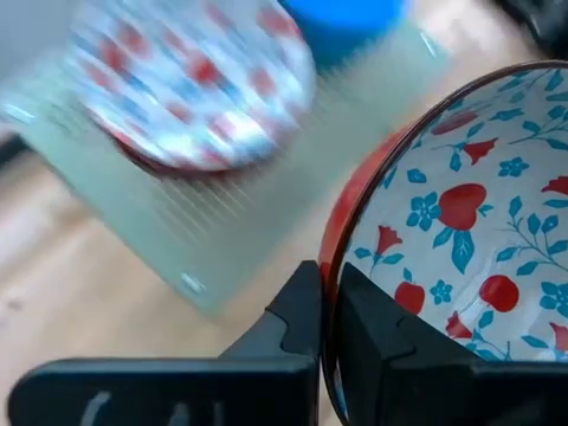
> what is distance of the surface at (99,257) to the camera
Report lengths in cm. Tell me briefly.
About 38.2 cm.
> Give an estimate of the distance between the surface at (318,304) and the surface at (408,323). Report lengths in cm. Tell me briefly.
The distance is about 1.8 cm.
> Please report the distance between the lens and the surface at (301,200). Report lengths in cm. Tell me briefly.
28.8 cm, roughly.
